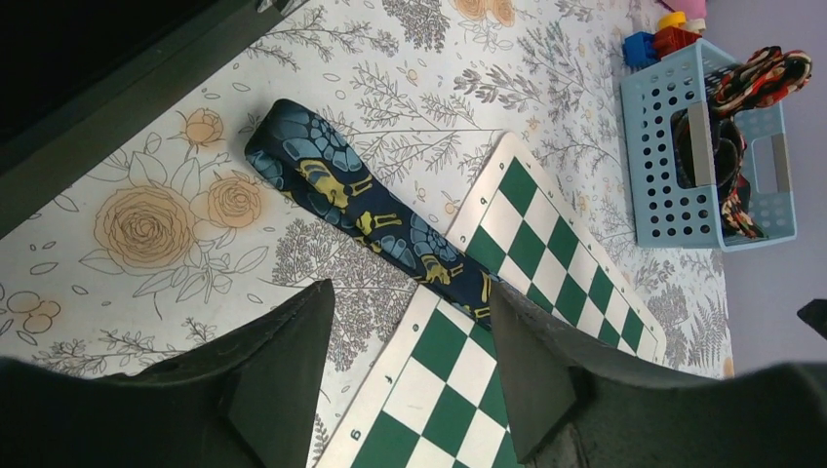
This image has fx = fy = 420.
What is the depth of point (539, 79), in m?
0.382
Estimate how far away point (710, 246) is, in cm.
40.2
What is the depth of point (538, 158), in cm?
37.1
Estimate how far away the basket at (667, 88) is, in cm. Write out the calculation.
Real size ≈ 19.7 cm
Opposite edges: (694, 44), (718, 248)
Apparent size = sqrt((718 - 694)^2 + (248 - 44)^2) = 205 px
Depth = focal length * real size / apparent size = 420 * 19.7 / 205 = 40.4 cm
